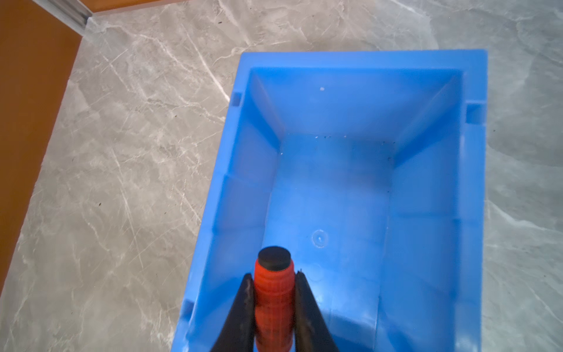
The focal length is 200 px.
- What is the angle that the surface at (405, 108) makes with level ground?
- roughly 89 deg
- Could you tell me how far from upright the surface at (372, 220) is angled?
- roughly 89 deg
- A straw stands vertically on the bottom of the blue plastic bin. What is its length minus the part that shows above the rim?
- roughly 108 mm
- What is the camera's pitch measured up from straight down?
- roughly 17 deg
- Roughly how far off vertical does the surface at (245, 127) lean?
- roughly 3 deg
